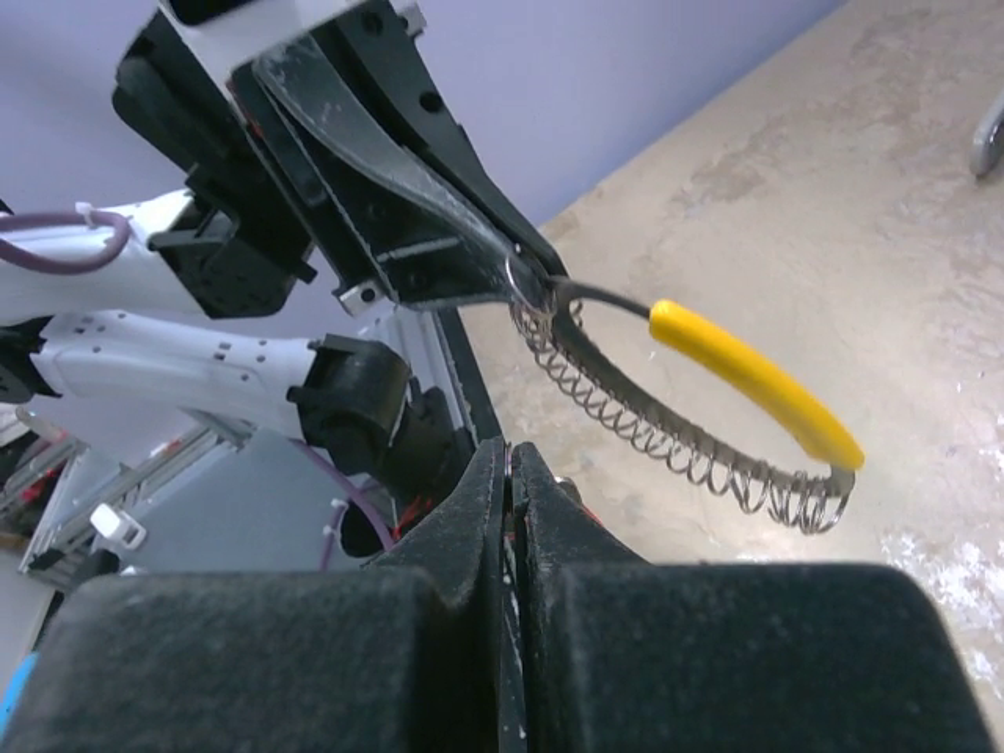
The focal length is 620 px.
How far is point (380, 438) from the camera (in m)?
0.453
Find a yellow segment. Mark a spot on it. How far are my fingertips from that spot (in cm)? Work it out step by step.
Where the fingertips would meet: pixel (507, 450), depth ≈ 15.0 cm
Yellow segment: pixel (687, 333), depth ≈ 16.6 cm
Ahead = object depth − fingertip depth = 16.6 − 15.0 = 1.6 cm
Right of the fingertips ≈ 4.8 cm
Down from the fingertips ≈ -3.0 cm
Total distance = √(ahead² + right² + down²) = √(1.6² + 4.8² + (-3.0)²) = 5.9 cm
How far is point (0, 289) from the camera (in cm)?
37.9
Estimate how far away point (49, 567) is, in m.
1.107
